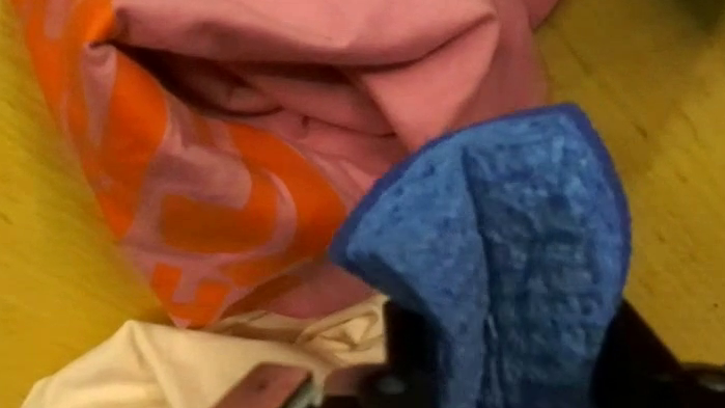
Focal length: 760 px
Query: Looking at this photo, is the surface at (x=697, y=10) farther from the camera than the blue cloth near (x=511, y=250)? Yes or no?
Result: Yes
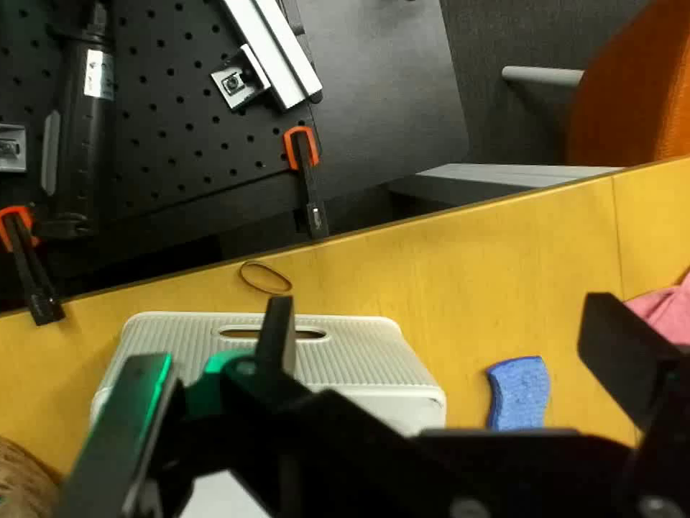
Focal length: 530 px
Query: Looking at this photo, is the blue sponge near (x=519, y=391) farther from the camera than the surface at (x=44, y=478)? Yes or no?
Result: Yes
